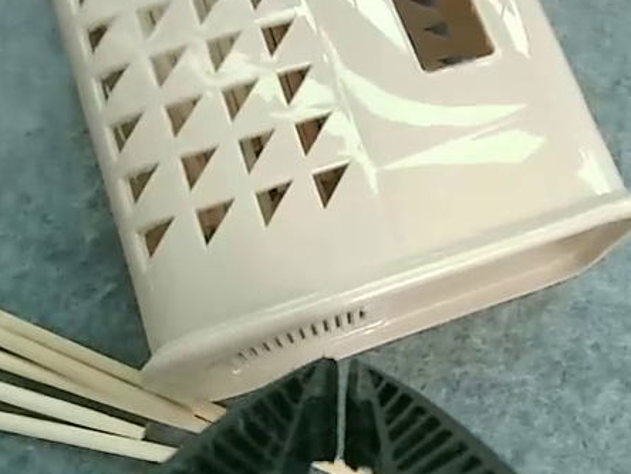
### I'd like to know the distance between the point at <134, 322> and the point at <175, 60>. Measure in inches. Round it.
4

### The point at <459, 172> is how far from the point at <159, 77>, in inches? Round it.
3

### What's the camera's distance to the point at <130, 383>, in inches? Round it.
9

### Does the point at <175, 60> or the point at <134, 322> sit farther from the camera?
point at <134, 322>

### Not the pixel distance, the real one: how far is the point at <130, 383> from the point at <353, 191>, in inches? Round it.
4

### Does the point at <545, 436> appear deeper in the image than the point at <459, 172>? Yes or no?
yes

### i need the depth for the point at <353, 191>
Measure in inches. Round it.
7

